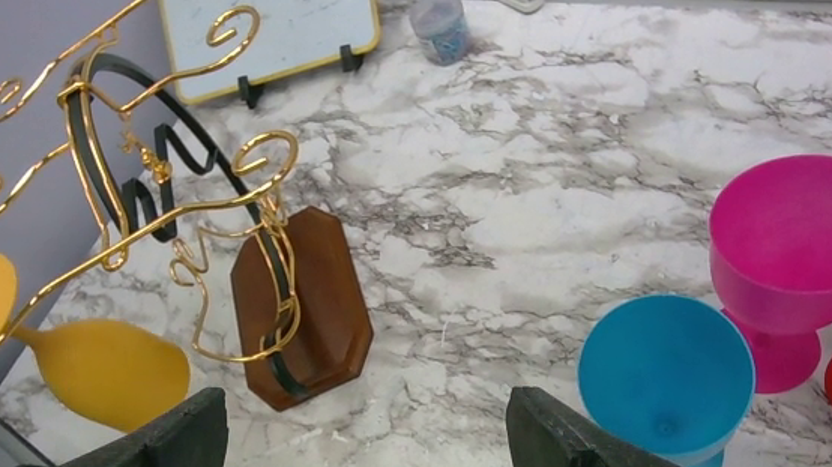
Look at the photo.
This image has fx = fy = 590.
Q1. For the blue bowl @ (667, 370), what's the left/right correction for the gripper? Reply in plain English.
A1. About 16.0 cm right.

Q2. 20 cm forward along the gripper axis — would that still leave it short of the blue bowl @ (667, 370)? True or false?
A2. False

